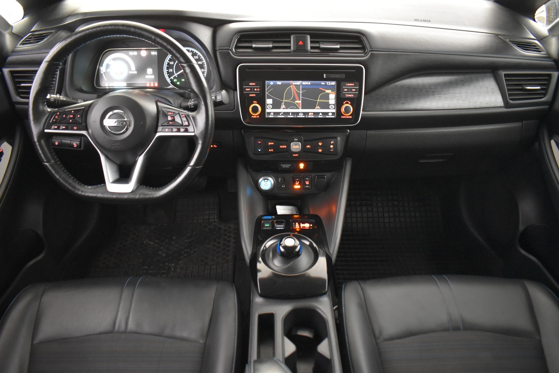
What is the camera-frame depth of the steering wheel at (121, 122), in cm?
86.5
